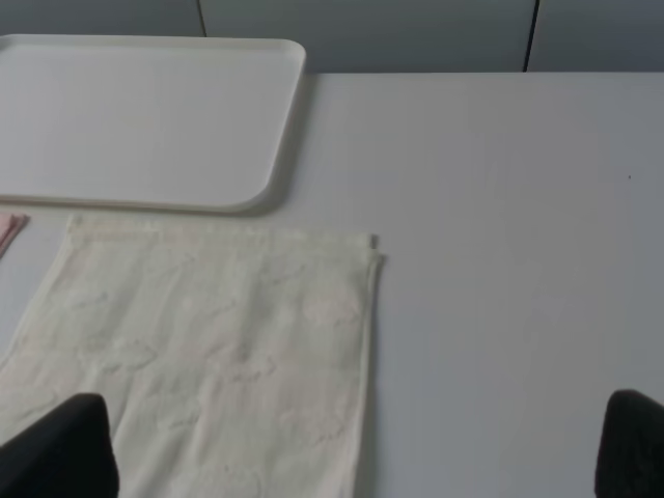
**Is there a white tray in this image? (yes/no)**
yes

